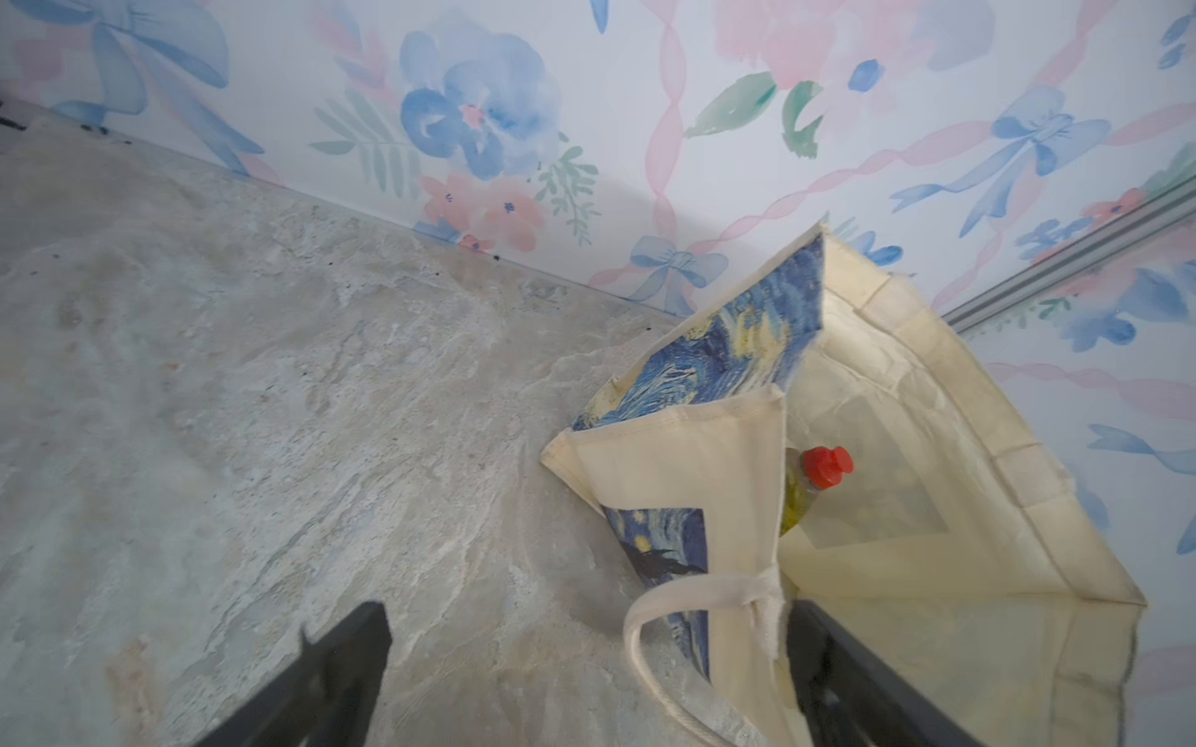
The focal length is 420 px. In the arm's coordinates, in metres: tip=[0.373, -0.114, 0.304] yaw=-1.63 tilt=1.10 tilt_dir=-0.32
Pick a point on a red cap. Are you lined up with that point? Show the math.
Red cap: pixel (824, 462)
Going straight down, the gripper lands at: (411, 653)
Offset right in the image ~ 0.256 m
Offset up in the image ~ 0.116 m
Image right, in the arm's axes = (cos(yaw), sin(yaw)) = (cos(-1.63), sin(-1.63)) = (-0.059, -0.998)
Image up, in the arm's axes = (-sin(yaw), cos(yaw)) = (0.998, -0.059)
Move = offset right * image right + offset up * image up = 0.256 * (-0.059, -0.998) + 0.116 * (0.998, -0.059) = (0.101, -0.262) m
New position = tip + move = (0.373, -0.114) + (0.101, -0.262) = (0.474, -0.376) m
Length of the move = sqrt(0.101**2 + (-0.262)**2) = 0.281 m
Lined up (within 0.02 m)? 0.281 >= 0.02, so no
